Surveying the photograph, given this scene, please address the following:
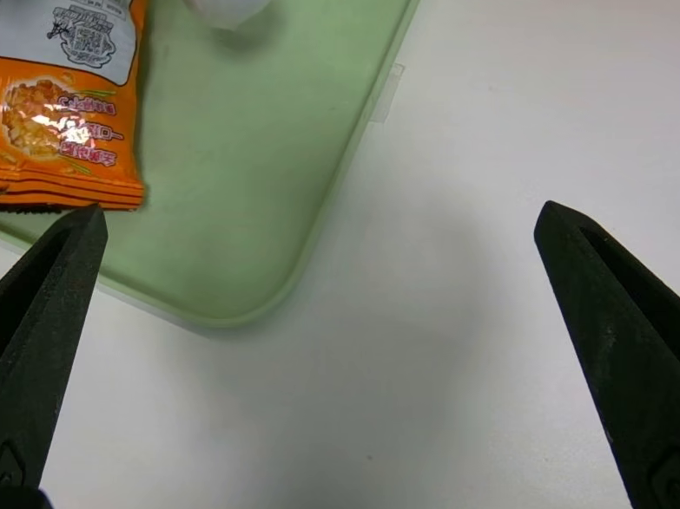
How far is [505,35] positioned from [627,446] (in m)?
0.208

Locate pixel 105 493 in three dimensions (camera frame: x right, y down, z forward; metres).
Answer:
(-0.091, 0.093, 0.209)

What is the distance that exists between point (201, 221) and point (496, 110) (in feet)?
0.436

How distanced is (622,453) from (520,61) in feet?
0.648

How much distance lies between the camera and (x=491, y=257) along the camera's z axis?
225mm

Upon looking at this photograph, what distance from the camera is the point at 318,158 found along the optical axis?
241 mm

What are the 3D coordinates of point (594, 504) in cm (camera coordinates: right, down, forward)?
(8.3, 8.2, 19.7)

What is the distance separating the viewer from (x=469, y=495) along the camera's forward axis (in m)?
0.201

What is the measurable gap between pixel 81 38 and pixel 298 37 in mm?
97

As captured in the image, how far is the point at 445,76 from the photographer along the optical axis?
25.0cm

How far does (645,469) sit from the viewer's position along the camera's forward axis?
85 millimetres

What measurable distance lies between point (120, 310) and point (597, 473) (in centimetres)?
18.7

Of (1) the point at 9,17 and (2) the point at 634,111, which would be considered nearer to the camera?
(1) the point at 9,17

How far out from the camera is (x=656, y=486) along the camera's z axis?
0.082 metres

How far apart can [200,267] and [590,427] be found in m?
0.155

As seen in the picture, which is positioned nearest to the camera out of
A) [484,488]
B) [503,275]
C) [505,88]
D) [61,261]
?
[61,261]

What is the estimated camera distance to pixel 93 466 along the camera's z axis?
0.212 meters

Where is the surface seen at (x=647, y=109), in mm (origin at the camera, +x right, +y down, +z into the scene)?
(121, -58, 239)

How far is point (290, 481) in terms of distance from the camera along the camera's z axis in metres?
0.206

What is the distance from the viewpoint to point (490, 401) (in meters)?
0.210

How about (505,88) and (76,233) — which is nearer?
(76,233)

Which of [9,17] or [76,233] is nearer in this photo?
[76,233]

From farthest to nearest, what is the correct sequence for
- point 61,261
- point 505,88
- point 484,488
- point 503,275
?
point 505,88, point 503,275, point 484,488, point 61,261
